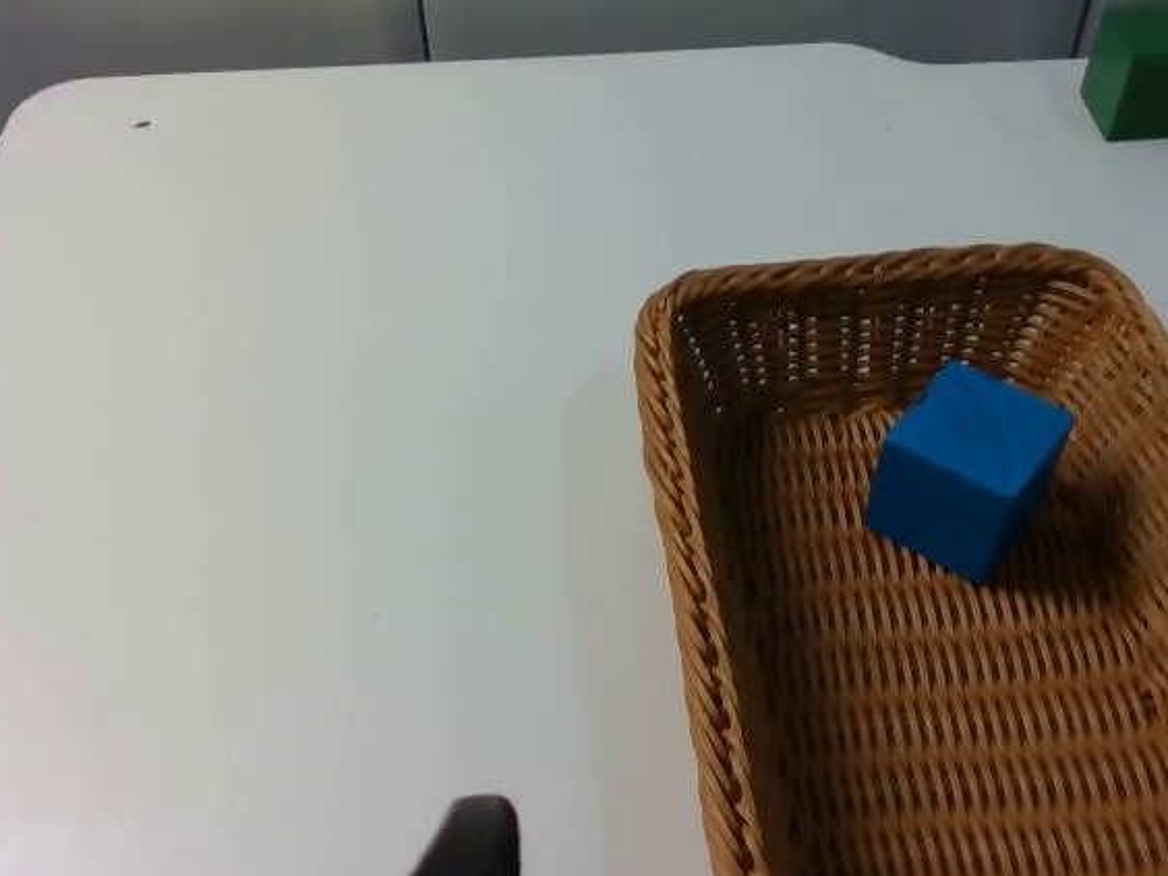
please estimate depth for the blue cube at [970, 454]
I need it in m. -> roughly 0.448 m
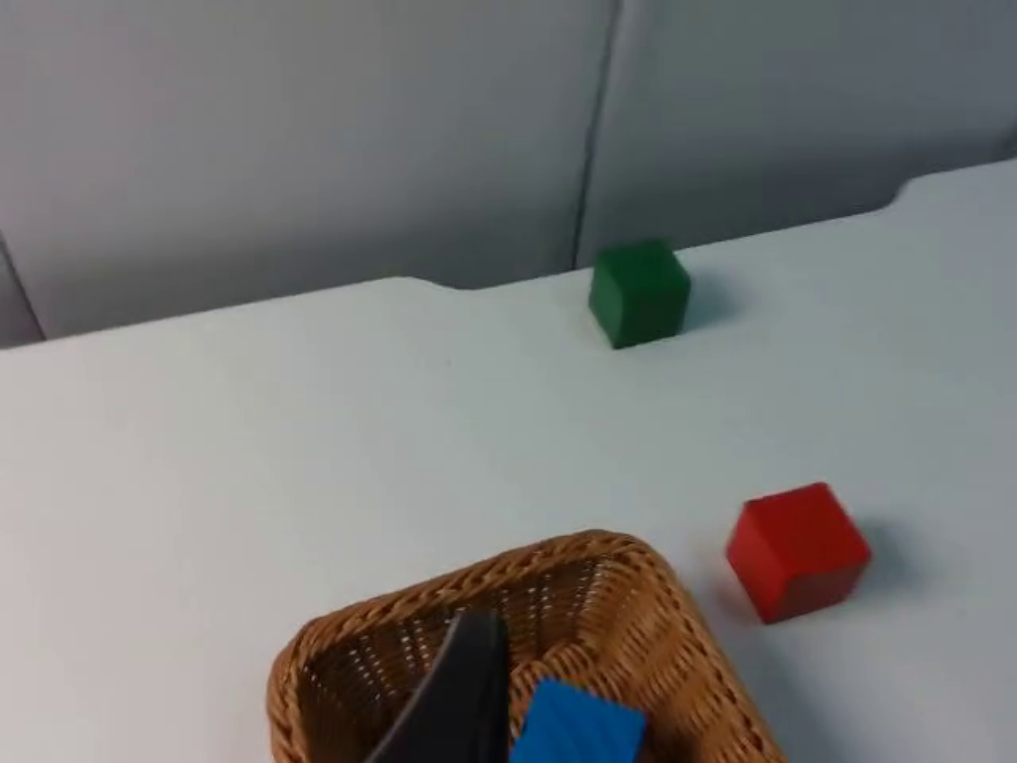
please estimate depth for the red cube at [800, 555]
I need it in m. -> roughly 0.503 m
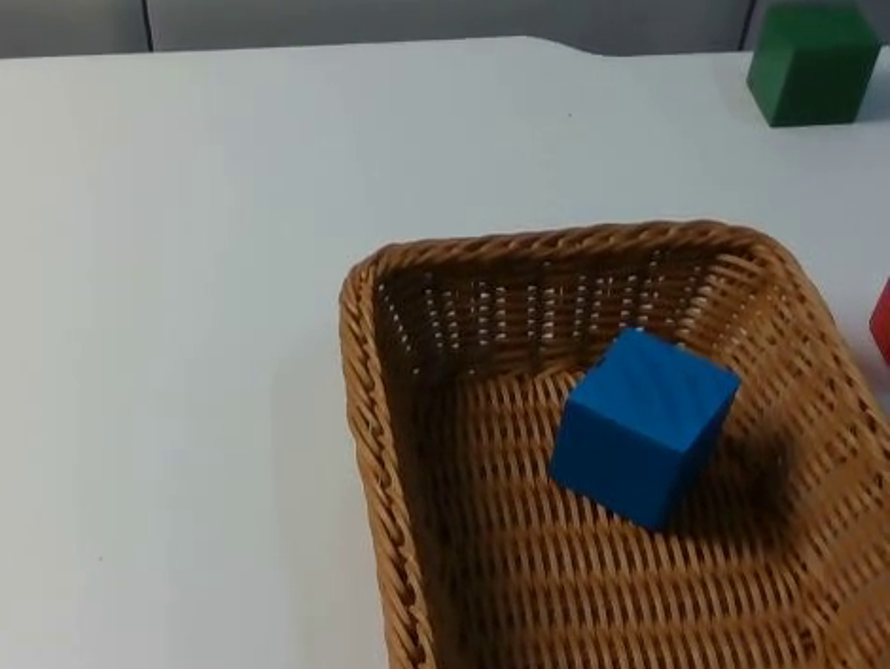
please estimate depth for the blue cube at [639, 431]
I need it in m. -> roughly 0.444 m
